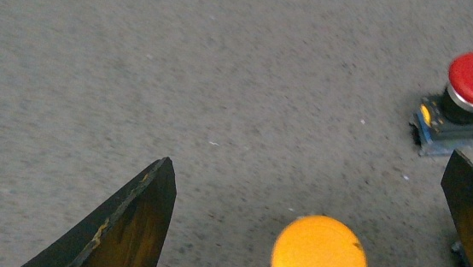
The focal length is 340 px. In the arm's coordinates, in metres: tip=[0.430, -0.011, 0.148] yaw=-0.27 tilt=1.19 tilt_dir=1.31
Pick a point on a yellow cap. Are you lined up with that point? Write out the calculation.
Yellow cap: at (318, 258)
Where the gripper would land, going straight down: (292, 221)
Error right in the image ≈ 0.010 m
Error up in the image ≈ -0.014 m
Image right, in the arm's axes = (cos(yaw), sin(yaw)) = (cos(-0.27), sin(-0.27)) = (0.964, -0.267)
Image up, in the arm's axes = (-sin(yaw), cos(yaw)) = (0.267, 0.964)
Move = error right × image right + error up × image up = 0.010 × (0.964, -0.267) + (-0.014) × (0.267, 0.964) = (0.006, -0.016) m
Target = tip + move = (0.430, -0.011) + (0.006, -0.016) = (0.436, -0.027) m
Distance to move = √(0.006² + (-0.016)²) = 0.017 m
Lined up (within 0.02 m)? 0.017 < 0.02, so yes
